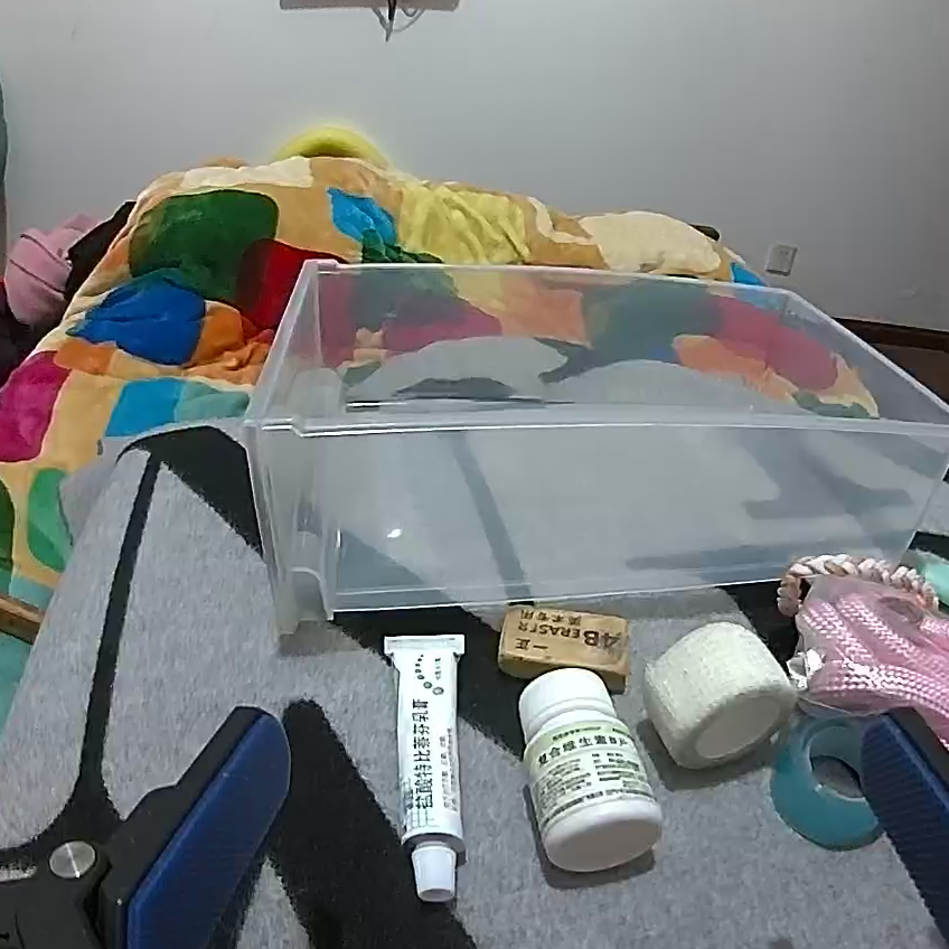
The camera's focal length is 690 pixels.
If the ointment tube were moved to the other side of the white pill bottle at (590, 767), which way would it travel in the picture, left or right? right
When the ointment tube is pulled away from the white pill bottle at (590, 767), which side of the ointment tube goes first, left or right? left
